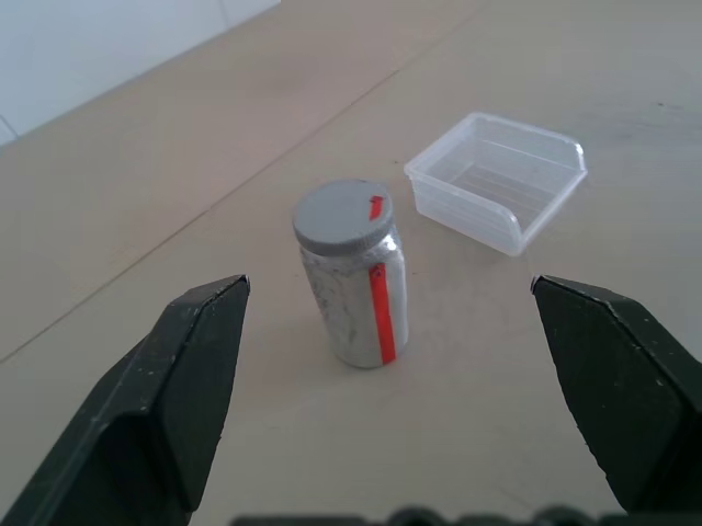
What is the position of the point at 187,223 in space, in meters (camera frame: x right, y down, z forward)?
(-0.147, -0.038, 0.387)

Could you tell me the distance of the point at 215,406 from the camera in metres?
0.08

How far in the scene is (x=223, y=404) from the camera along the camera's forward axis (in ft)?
0.27

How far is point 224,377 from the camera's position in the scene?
8.4cm

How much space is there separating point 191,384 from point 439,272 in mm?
241

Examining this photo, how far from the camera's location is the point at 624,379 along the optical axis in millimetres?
71

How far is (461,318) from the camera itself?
26.6 cm

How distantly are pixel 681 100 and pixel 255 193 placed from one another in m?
0.39

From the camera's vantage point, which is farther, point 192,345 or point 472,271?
point 472,271

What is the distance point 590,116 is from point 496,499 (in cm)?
34.6

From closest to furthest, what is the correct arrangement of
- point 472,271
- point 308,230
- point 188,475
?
1. point 188,475
2. point 308,230
3. point 472,271

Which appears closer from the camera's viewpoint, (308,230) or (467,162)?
(308,230)

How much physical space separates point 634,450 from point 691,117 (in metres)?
0.41

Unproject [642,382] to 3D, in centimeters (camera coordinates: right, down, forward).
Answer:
(4.6, 1.9, 6.7)

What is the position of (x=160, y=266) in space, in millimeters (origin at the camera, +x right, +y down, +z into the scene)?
(-156, 2, 354)

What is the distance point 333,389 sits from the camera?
0.809ft

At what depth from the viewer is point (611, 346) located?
0.242ft

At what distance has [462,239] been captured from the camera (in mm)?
308

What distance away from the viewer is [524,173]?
34.2 cm

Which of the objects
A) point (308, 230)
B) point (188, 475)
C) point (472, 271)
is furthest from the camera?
point (472, 271)

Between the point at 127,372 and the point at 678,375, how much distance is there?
0.08m

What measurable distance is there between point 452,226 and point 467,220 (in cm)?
1.6
